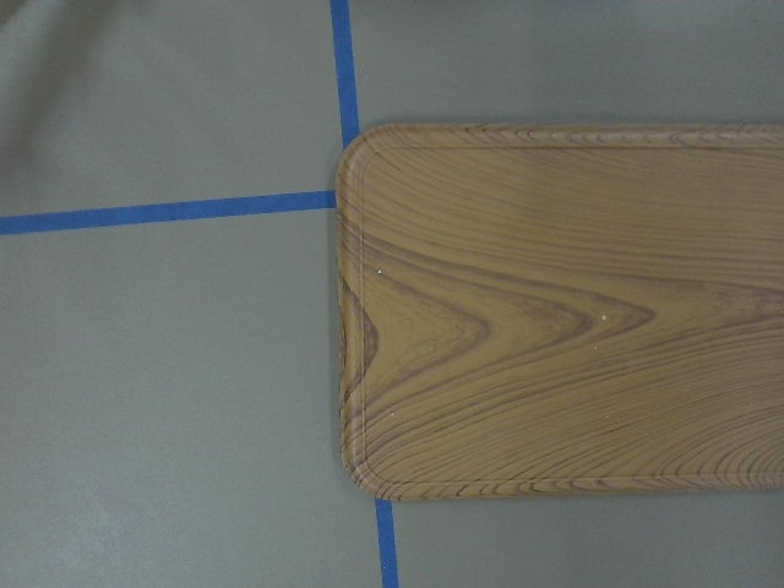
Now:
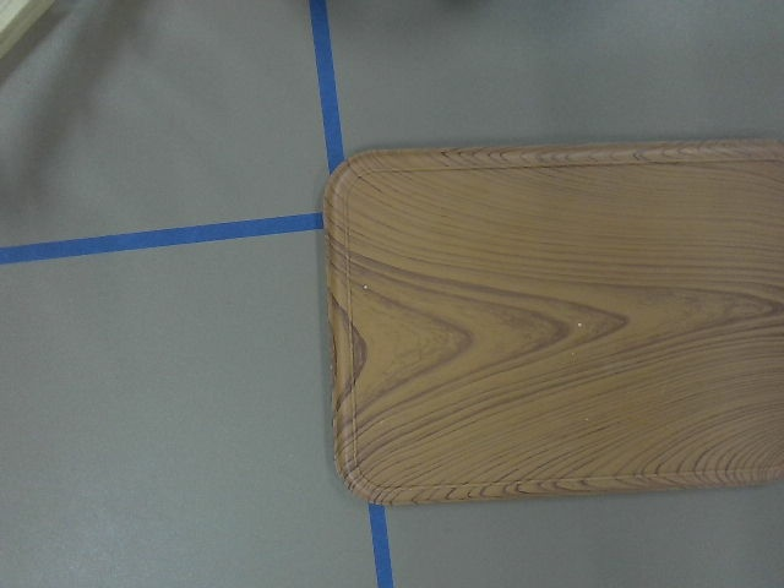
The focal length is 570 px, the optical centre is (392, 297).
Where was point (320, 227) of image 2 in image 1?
[332, 206]
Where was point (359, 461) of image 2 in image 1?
[367, 454]
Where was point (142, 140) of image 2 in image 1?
[142, 106]
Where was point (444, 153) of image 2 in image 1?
[467, 130]
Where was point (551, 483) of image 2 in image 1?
[567, 482]
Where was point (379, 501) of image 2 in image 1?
[386, 497]
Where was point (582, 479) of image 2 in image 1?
[599, 479]
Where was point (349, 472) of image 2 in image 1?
[357, 466]
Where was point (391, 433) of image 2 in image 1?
[402, 426]
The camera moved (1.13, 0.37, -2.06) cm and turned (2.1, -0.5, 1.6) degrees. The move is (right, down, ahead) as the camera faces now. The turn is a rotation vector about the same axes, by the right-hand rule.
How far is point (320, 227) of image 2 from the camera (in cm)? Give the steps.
Match in image 1: (332, 206)
Lens distortion: small
Without the rotation = (332, 206) rotated by (-2.1, 0.5, -1.6) degrees = (335, 229)
Disparity in x = 335 - 320 = 15 px
Pixels from centre = 335 - 392 = -57 px
Depth = (focal length · move right - pixels from centre · move ahead) / disparity = (570 · 1.13 - (-57) · (-2.06)) / 15 = (644.1 - 117.42) / 15 = 526.68 / 15 = 35.1 cm
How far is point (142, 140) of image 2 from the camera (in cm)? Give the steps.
Match in image 1: (142, 106)
Lens distortion: small
Without the rotation = (142, 106) rotated by (-2.1, 0.5, -1.6) degrees = (146, 136)
Disparity in x = 146 - 142 = 4 px, too small to triangulate
Estimated depth ≈ 34.0 cm
